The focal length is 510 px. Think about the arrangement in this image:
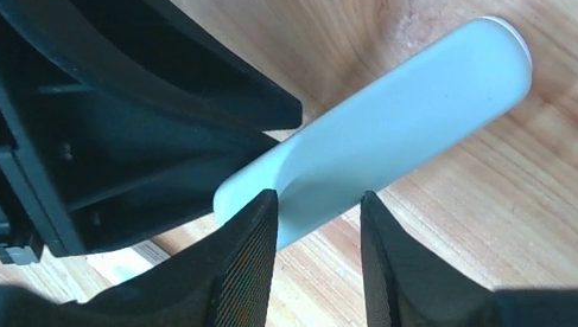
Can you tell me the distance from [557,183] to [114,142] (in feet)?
0.474

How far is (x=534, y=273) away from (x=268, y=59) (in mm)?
136

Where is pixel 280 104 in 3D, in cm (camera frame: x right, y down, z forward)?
(-0.3, -2.3, 20.1)

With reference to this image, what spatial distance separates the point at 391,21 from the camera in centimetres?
18.5

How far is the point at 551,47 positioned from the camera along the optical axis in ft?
0.516

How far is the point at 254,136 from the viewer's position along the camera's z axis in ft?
0.550

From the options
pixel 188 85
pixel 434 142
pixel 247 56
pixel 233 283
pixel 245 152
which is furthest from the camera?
pixel 247 56

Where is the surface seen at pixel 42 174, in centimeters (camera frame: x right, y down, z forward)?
(-6.5, 0.3, 14.3)

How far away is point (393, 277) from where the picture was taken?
0.277 feet

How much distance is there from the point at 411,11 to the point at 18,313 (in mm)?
169

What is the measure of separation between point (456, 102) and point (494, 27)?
2.4 cm

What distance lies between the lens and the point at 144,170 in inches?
6.40

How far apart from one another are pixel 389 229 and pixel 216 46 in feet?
0.343

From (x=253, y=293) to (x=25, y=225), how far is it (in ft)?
0.286

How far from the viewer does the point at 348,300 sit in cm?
23.0

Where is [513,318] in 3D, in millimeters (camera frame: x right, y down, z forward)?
(15, 10, 33)

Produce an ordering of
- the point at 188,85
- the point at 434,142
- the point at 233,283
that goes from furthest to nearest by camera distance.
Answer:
the point at 188,85, the point at 434,142, the point at 233,283

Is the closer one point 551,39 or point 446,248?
point 551,39

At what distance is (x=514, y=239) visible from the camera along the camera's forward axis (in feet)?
0.594

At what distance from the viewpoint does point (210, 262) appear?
0.305 ft

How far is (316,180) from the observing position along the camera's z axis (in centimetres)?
15.1

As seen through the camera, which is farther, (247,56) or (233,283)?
(247,56)

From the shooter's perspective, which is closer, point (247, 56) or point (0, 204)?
point (0, 204)
